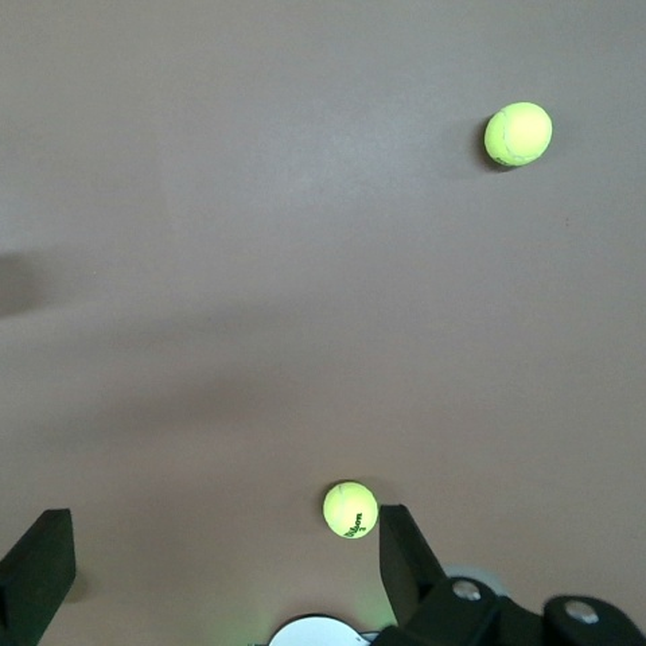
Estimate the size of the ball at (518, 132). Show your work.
True size ≈ 6.5 cm
Edges: (518, 102), (518, 166)
Apparent size = 166 - 102 = 64 px
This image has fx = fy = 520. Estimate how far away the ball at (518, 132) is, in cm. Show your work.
Distance = focal length · true size / apparent size = 520 · 6.5 / 64 = 52.8 cm
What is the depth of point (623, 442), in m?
0.67
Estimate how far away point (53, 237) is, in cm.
64.5
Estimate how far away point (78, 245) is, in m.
0.65
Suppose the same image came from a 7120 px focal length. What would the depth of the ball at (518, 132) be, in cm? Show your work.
Distance = focal length · true size / apparent size = 7120 · 6.5 / 64 = 723.1 cm
